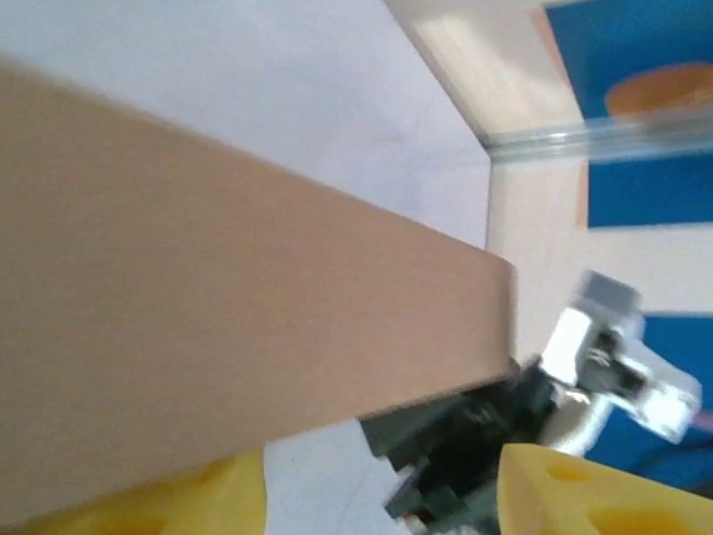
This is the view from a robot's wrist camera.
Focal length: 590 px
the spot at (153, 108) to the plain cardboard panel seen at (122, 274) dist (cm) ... 25.8
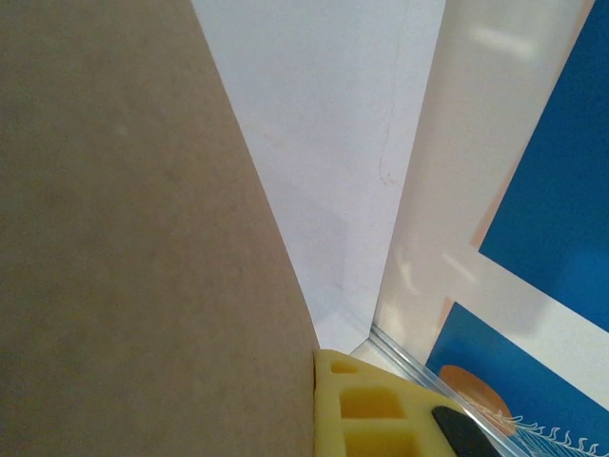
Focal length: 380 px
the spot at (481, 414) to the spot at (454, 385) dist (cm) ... 7.0
